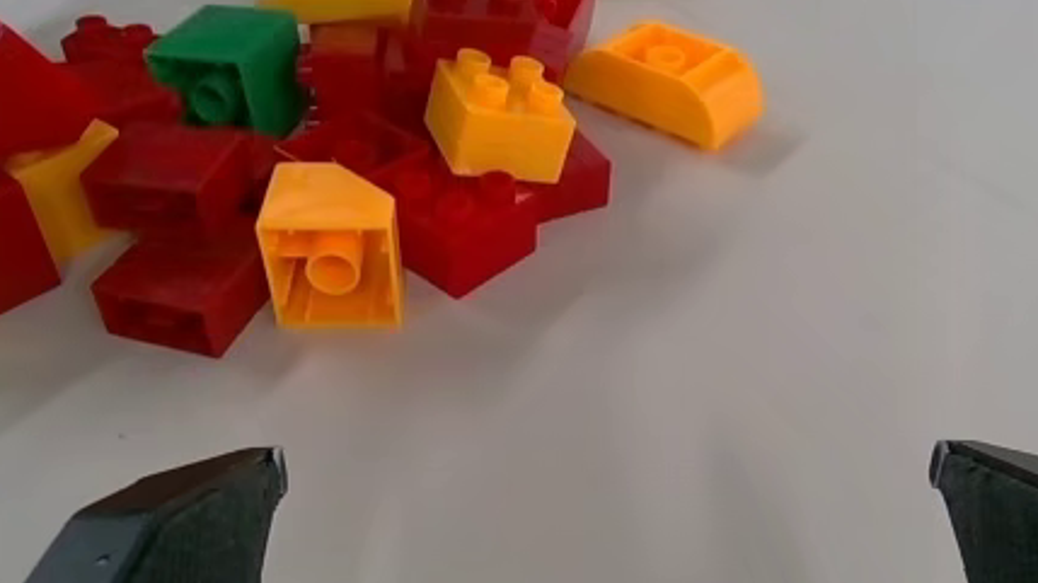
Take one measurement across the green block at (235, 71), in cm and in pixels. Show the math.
True size ≈ 3.8 cm
Opposite edges: (153, 71), (296, 71)
Size in pixels = 296 − 153 = 143 px
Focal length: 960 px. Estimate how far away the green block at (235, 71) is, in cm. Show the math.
Distance from the camera = focal length × true size / size in pixels = 960 × 3.8 / 143 = 25.5 cm
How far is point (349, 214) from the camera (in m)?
0.207
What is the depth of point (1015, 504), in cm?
8.8
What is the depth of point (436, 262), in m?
0.233
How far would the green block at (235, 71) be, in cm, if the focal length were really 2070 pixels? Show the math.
Distance from the camera = focal length × true size / size in pixels = 2070 × 3.8 / 143 = 55.0 cm
